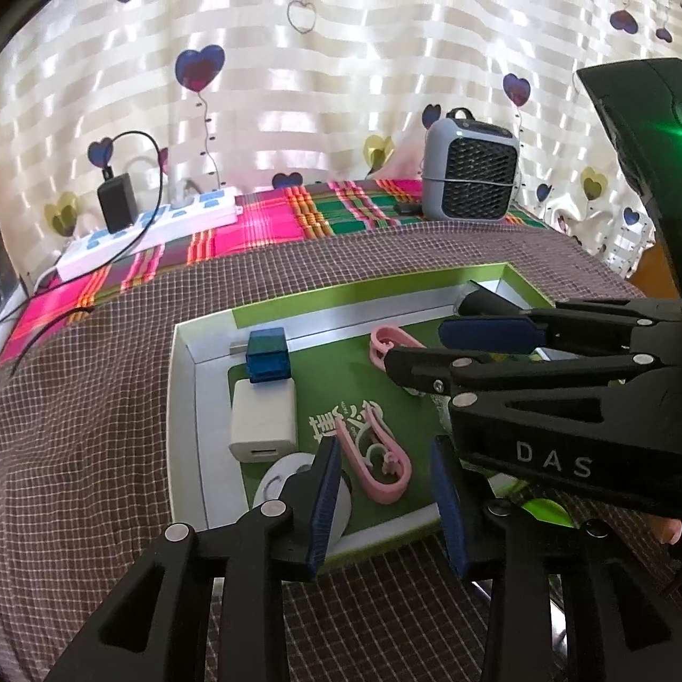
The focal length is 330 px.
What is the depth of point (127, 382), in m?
0.168
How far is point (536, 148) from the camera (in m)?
0.459
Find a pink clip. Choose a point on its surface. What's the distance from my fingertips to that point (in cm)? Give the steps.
Where the fingertips would meet: pixel (382, 446), depth ≈ 13.1 cm
Pink clip: pixel (397, 463), depth ≈ 14.0 cm
Ahead = object depth − fingertip depth = 14.0 − 13.1 = 0.9 cm
Right of the fingertips ≈ 0.7 cm
Down from the fingertips ≈ 1.1 cm
Straight-line distance = √(ahead² + right² + down²) = √(0.9² + 0.7² + 1.1²) = 1.6 cm
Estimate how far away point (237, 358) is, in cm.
19.1
